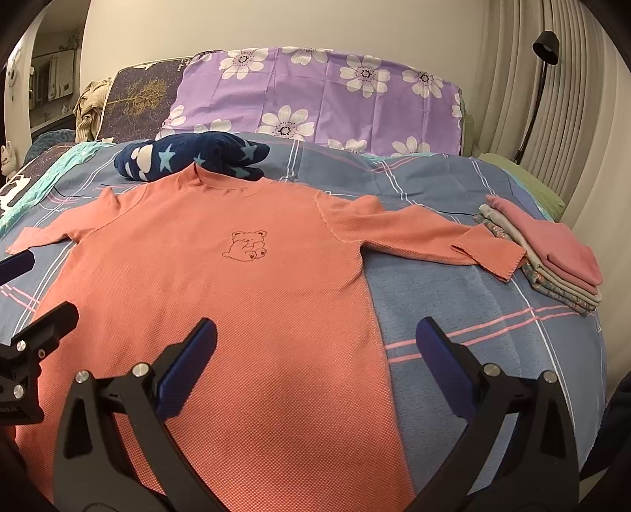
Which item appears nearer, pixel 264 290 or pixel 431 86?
pixel 264 290

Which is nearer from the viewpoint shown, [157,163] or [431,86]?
[157,163]

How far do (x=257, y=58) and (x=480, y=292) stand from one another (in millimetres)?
1266

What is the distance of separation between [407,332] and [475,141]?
4.835 ft

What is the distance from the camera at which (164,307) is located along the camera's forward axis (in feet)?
0.599

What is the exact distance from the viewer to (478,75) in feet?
3.238

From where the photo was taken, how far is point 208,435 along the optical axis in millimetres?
111

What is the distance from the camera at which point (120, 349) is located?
0.138 metres

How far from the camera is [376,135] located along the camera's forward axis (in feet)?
3.236

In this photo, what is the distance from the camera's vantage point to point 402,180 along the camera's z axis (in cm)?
67.6

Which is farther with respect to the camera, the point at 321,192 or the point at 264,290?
the point at 321,192

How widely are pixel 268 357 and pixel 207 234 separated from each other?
179mm

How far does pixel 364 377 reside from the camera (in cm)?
16.1

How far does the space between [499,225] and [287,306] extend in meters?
0.423

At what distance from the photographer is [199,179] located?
371mm

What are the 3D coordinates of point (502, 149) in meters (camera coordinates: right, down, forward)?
(1.034, -0.557, 0.963)

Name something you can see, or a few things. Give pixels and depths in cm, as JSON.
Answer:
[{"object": "plaid bedspread", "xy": [473, 299], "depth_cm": 22.4}]

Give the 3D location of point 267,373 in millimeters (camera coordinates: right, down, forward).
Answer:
(-35, 90, 157)
